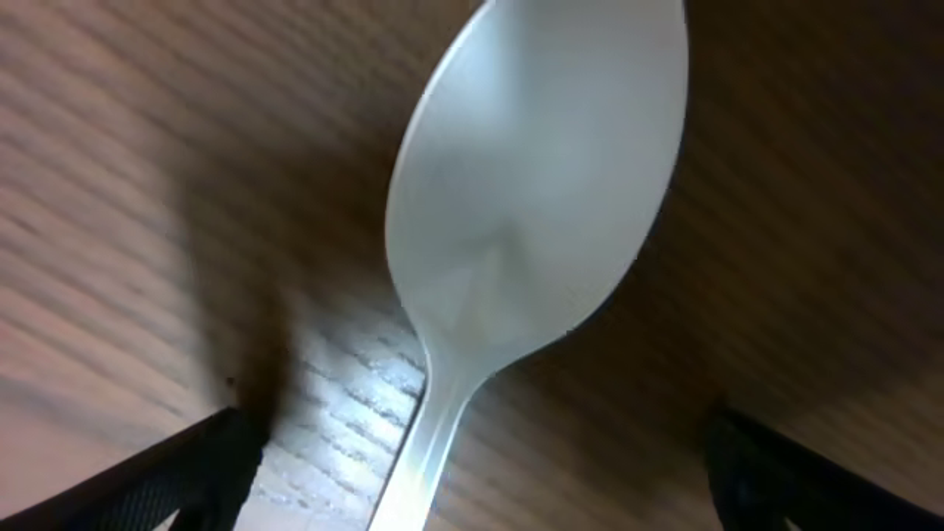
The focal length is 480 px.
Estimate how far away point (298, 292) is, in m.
0.087
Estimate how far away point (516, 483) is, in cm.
10.2
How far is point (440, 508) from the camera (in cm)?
10.4
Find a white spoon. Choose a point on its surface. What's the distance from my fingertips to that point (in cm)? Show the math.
Where the fingertips would meet: at (470, 436), depth: about 9.5 cm
White spoon: at (539, 192), depth: about 7.3 cm
Ahead = object depth - fingertip depth = 7.3 - 9.5 = -2.2 cm
Right of the fingertips: about 1.1 cm
Down from the fingertips: about -4.5 cm
Distance = sqrt(ahead^2 + right^2 + down^2) = sqrt((-2.2)^2 + 1.1^2 + (-4.5)^2) = 5.1 cm
